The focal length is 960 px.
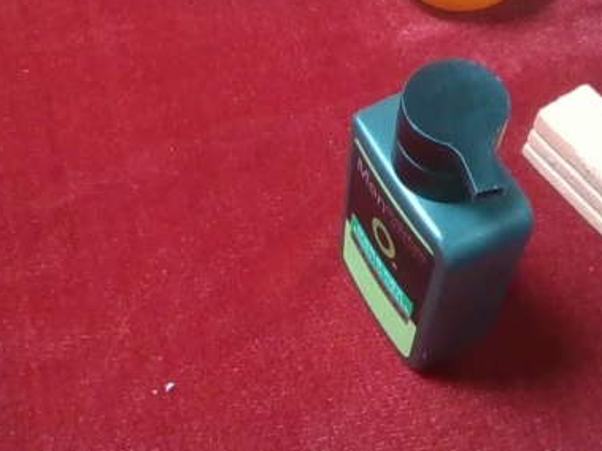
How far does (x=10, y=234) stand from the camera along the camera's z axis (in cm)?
41.0

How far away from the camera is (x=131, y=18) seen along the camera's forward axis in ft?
1.552

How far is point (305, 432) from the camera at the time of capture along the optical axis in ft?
1.217

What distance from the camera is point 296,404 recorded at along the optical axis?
14.81 inches

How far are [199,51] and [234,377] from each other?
167mm

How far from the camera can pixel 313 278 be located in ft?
1.322

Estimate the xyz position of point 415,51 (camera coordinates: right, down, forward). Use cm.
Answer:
(5.5, -8.4, 46.4)

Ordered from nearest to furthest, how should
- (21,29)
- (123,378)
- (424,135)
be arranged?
(424,135) < (123,378) < (21,29)

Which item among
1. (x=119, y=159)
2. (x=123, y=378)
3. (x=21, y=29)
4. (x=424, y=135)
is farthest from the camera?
(x=21, y=29)

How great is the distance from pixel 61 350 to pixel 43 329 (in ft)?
0.040

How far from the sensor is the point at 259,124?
1.448 feet

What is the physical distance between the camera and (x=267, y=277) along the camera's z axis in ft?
1.323

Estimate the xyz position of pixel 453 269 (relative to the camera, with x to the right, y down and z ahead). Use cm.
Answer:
(4.7, 1.4, 30.5)

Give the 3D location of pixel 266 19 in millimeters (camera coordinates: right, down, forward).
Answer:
(-17, -102, 473)

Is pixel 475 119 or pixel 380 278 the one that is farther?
pixel 380 278

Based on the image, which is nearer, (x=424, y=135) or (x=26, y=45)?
(x=424, y=135)

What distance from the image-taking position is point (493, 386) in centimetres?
38.2

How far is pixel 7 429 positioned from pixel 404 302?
15.9 cm

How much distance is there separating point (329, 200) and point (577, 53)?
0.475ft

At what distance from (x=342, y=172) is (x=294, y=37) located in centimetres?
8.1

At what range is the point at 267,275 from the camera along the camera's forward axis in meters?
0.403

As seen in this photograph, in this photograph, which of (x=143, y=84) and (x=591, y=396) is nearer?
(x=591, y=396)

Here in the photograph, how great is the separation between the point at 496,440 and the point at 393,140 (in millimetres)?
129
